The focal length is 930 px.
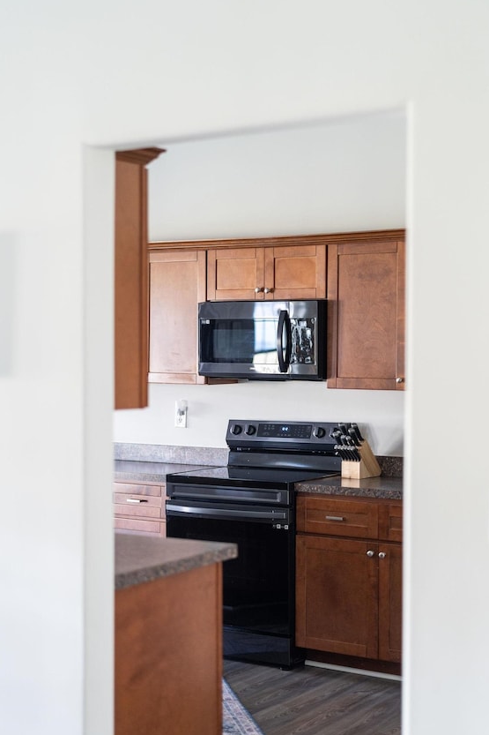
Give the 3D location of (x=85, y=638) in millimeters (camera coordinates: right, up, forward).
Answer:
(-401, -680, 2317)

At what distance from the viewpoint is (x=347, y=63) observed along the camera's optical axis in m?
2.03

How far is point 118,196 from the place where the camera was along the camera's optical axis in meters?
2.52

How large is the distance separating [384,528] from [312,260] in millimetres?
1382

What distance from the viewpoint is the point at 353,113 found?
6.65 feet

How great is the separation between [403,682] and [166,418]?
3.65 m

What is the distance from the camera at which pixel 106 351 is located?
7.89ft

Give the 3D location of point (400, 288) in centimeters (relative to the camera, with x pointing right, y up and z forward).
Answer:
(75, 38, 446)

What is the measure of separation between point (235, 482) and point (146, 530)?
25.4 inches

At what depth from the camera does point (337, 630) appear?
174 inches

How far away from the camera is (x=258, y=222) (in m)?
5.21

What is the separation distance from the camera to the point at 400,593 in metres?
4.26

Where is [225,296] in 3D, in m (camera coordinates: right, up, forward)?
(-0.10, 0.38, 4.94)

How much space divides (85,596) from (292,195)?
10.7 feet

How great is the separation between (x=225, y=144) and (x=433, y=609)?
3835 millimetres

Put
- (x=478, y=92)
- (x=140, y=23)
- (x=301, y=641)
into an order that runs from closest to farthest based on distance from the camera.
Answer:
1. (x=478, y=92)
2. (x=140, y=23)
3. (x=301, y=641)

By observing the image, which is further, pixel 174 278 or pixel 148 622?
pixel 174 278

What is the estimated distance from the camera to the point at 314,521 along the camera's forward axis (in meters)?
4.46

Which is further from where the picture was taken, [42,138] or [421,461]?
[42,138]

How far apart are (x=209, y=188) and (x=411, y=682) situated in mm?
3868

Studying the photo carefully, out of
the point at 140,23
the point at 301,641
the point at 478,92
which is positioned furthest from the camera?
the point at 301,641

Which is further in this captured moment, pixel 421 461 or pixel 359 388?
pixel 359 388

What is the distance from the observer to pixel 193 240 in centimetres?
521
